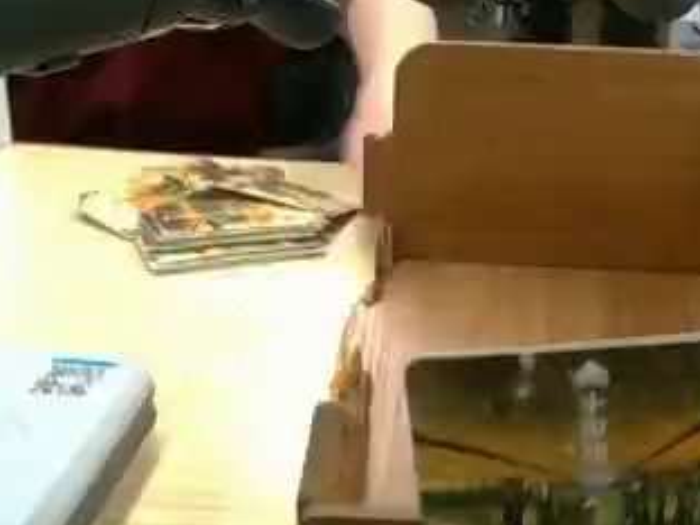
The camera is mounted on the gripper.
Going straight from the surface at (584,66) to the surface at (124,418) covers 172 mm.
The z-distance from the camera to the surface at (19,252) is 501 mm.
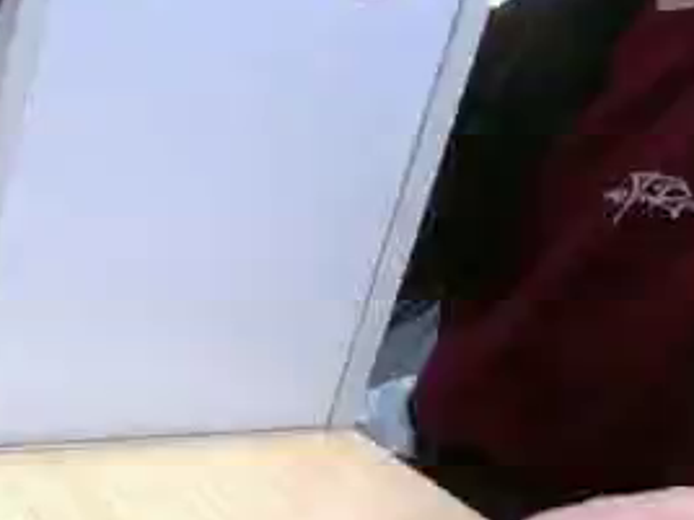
Going straight from the surface at (40,63) to the surface at (66,324) covers 96 mm.
The z-distance from the camera to the surface at (107,252) is 388 mm.
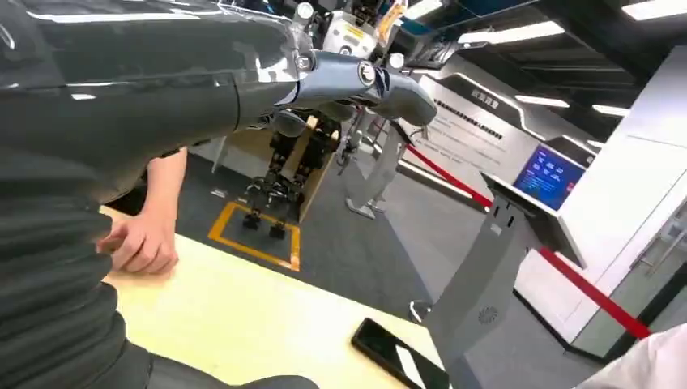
Going straight from the surface at (681,247) to the surface at (369,324) covers 3298 mm.
The z-distance from the camera to the surface at (681,247) is 2675 mm.
